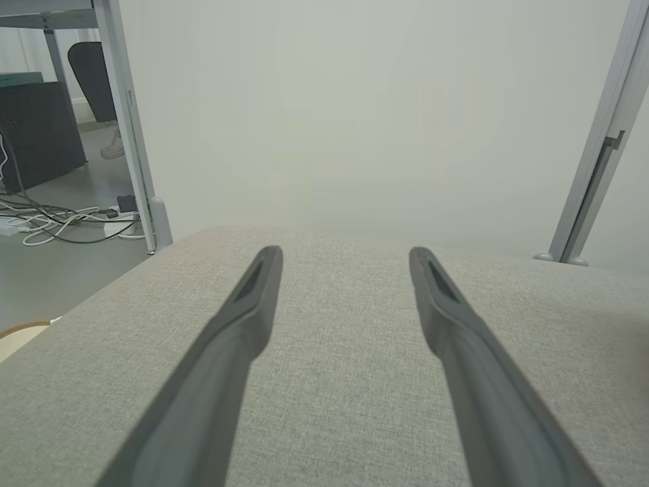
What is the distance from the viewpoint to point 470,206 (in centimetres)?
66.0

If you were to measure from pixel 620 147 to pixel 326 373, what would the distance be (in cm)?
65.8

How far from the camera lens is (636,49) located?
463 mm

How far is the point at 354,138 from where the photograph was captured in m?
0.674

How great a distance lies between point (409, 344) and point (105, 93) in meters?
1.964

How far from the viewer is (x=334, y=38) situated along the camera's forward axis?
1.968 feet

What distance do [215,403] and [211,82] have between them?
2.576 ft

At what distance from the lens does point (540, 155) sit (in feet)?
1.888

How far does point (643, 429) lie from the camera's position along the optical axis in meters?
0.190

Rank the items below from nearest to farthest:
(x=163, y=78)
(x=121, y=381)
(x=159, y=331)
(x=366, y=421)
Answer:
(x=366, y=421), (x=121, y=381), (x=159, y=331), (x=163, y=78)

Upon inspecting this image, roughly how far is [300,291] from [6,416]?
23.0 centimetres

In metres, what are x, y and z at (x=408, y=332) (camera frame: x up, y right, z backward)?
(-0.076, 0.072, -0.279)

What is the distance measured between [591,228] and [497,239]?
18.0 centimetres

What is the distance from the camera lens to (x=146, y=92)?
2.552 ft

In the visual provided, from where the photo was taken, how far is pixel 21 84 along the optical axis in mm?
1463

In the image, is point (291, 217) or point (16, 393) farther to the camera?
point (291, 217)

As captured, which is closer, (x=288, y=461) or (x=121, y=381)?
(x=288, y=461)

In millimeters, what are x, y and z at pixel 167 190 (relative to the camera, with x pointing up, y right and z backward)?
(139, -408, -894)

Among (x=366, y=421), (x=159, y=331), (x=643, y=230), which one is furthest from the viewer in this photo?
(x=643, y=230)

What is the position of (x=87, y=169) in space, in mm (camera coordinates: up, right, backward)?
(397, -1261, -1833)

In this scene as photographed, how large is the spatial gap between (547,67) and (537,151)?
14.4cm

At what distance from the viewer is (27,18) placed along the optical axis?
1275 mm

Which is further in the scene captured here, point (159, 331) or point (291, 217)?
point (291, 217)
